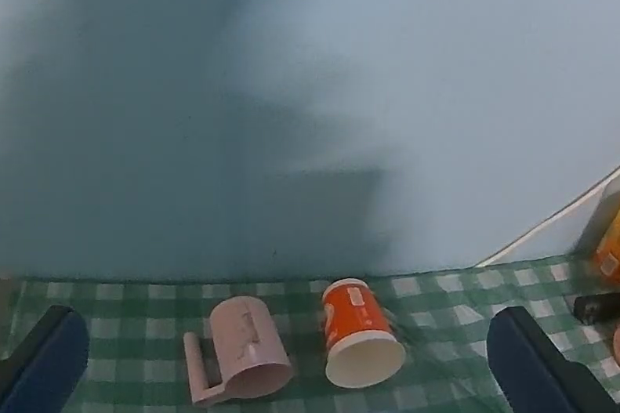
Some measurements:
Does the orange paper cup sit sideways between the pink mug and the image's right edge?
yes
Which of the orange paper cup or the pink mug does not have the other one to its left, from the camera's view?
the pink mug
